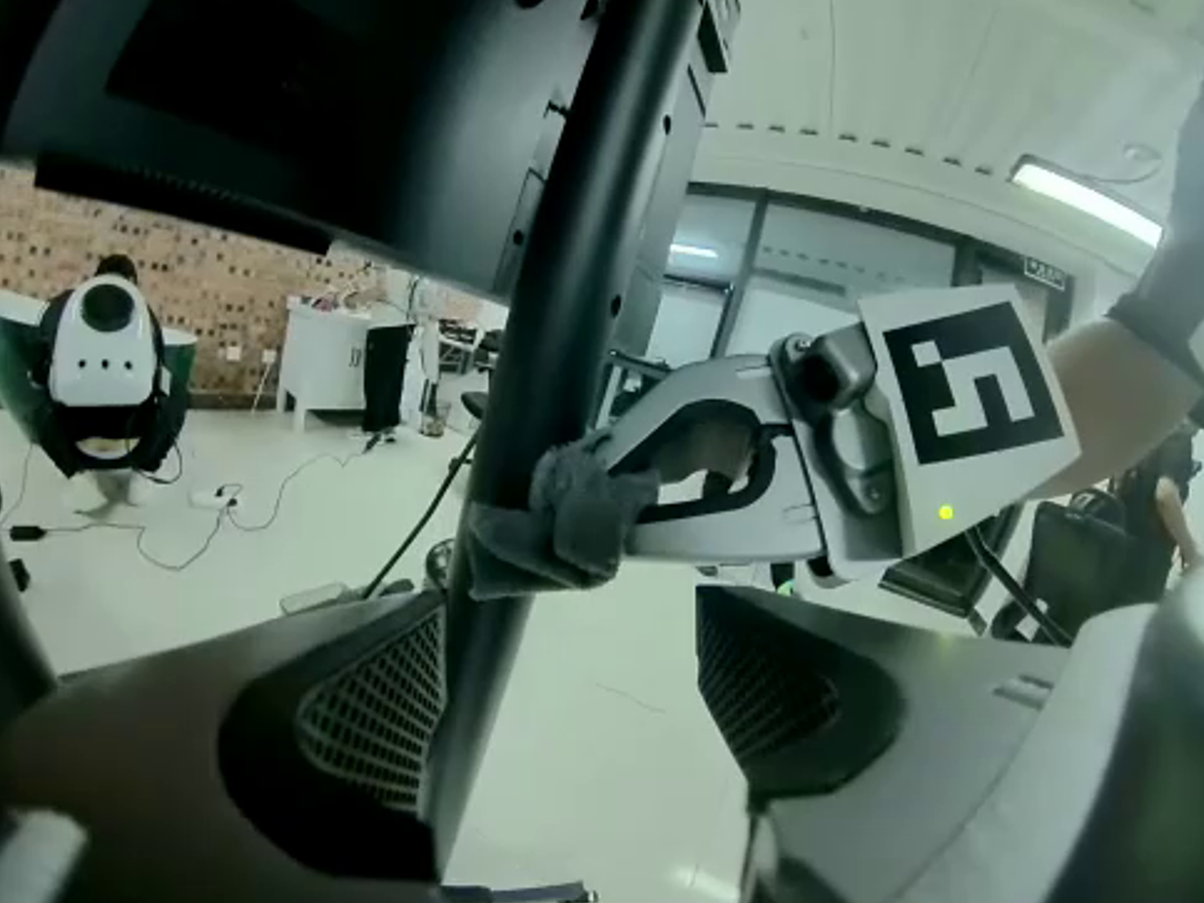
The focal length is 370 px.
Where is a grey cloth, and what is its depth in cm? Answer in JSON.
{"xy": [567, 540], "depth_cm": 13.3}
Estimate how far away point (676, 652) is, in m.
1.27
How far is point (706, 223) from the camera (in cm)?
300.9
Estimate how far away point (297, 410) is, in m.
2.16
